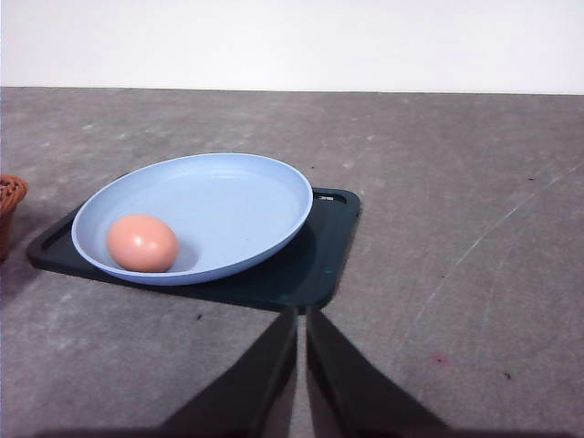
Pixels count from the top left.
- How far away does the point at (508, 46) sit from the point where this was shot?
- 62.7cm
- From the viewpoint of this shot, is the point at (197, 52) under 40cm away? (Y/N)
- N
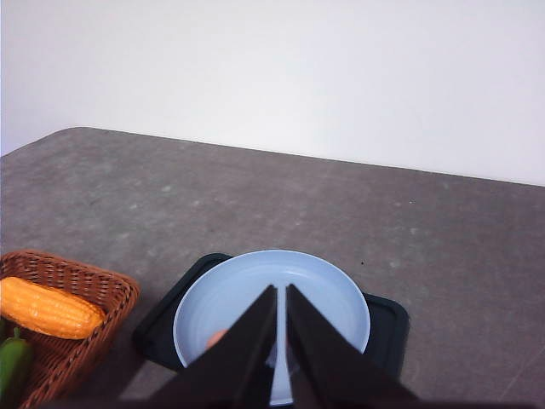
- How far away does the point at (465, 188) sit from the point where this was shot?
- 66.2cm
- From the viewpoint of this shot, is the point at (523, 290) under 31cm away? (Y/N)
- N
